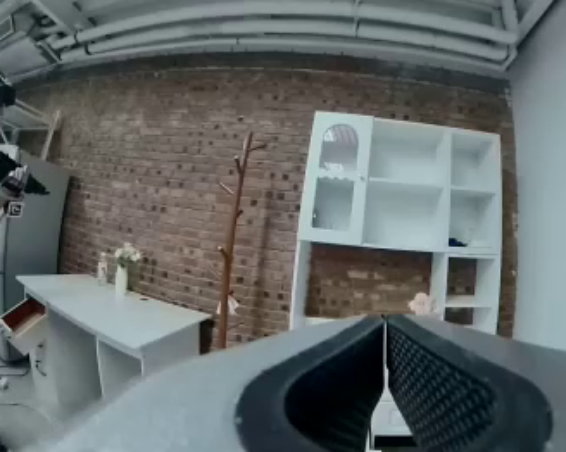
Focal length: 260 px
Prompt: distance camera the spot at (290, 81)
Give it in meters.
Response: Its depth is about 1.647 meters.

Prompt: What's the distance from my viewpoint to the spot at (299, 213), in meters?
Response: Estimated at 1.563 meters.

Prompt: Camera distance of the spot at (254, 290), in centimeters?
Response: The camera is 161.4 centimeters from the spot at (254, 290).

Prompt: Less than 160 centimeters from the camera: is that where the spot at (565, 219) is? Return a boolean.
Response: true

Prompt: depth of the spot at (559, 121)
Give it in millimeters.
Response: The camera is 781 millimeters from the spot at (559, 121).

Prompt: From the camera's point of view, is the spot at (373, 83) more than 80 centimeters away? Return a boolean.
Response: true

